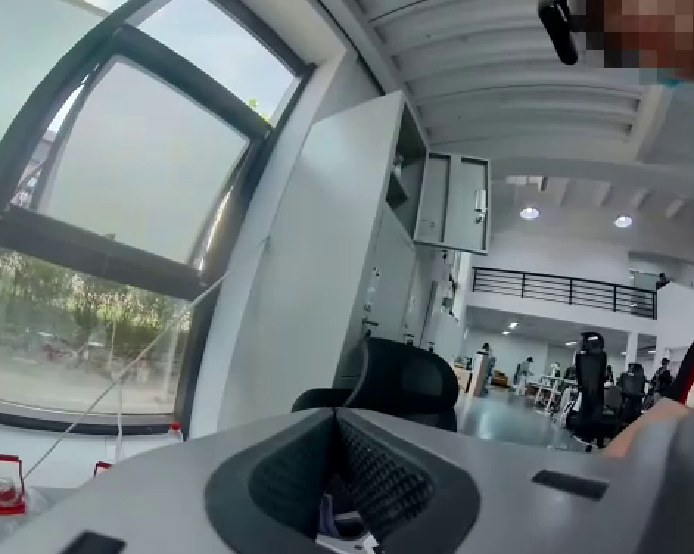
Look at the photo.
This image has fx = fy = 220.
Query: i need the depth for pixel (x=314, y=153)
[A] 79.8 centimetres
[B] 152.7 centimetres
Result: A
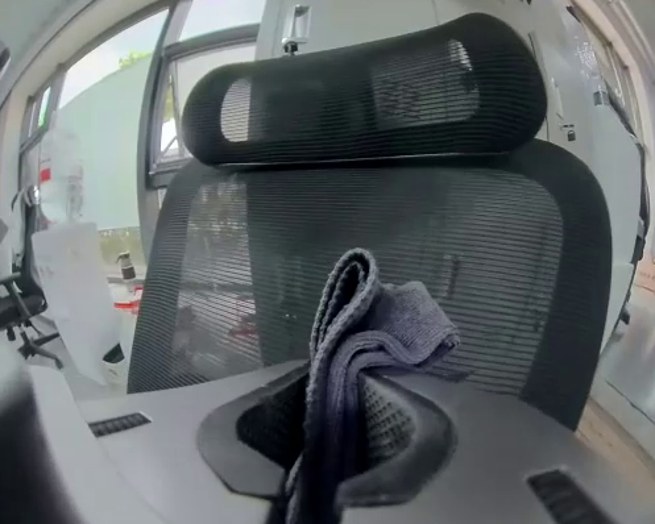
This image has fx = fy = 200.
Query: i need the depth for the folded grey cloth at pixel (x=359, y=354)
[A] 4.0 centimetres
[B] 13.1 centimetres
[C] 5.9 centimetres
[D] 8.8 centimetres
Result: D
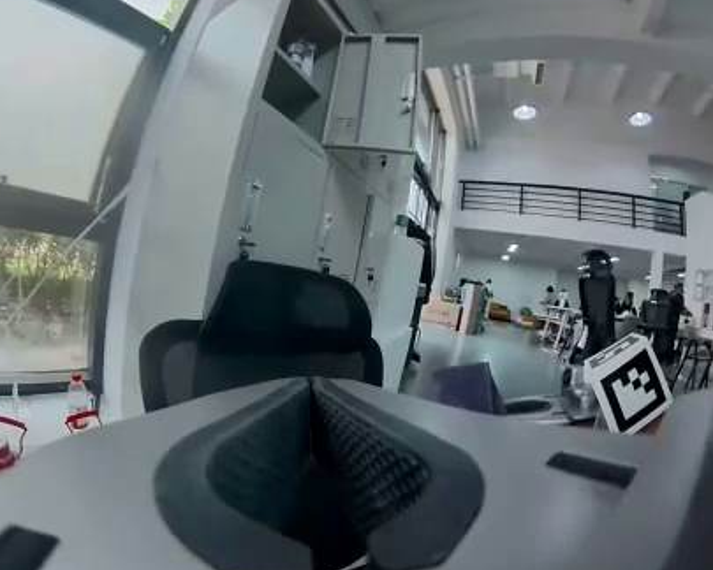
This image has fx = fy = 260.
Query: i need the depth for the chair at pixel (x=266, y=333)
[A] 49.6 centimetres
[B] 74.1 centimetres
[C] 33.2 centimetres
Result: A
